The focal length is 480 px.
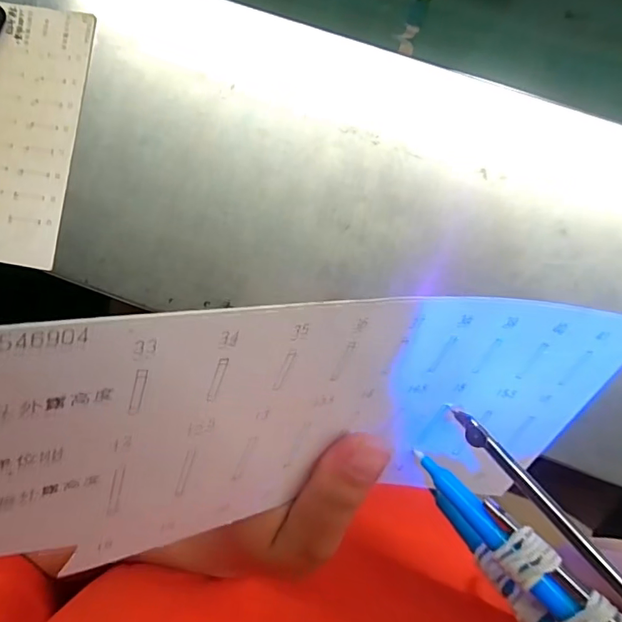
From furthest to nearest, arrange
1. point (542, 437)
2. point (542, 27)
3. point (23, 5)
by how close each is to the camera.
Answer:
point (542, 27)
point (23, 5)
point (542, 437)

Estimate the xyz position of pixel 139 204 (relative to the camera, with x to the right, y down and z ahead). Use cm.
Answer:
(-12.7, -8.0, 33.2)

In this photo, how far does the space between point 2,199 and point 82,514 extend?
0.30 metres

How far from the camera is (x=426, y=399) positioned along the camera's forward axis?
0.17 m

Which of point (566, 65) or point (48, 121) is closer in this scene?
point (48, 121)

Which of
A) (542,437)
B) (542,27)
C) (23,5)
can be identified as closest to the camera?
(542,437)

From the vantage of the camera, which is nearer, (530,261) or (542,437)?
(542,437)

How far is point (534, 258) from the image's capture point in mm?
349

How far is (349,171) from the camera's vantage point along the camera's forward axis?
33.6cm

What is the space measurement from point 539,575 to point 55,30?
41.3cm

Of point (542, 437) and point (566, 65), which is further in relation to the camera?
point (566, 65)

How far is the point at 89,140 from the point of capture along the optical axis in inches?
12.82

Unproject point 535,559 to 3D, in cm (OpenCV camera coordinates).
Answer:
(6.4, 7.1, 16.1)

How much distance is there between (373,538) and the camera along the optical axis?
312mm

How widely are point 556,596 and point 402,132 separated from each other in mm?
272

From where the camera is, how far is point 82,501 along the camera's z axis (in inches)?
4.53

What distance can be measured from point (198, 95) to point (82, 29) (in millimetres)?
101

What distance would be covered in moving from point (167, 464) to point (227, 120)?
0.894ft

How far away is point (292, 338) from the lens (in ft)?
0.36

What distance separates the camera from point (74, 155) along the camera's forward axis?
32.7cm

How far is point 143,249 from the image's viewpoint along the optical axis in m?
0.34

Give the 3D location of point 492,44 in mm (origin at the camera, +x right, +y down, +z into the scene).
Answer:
(137, -205, 356)

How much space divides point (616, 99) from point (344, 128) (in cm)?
20.8
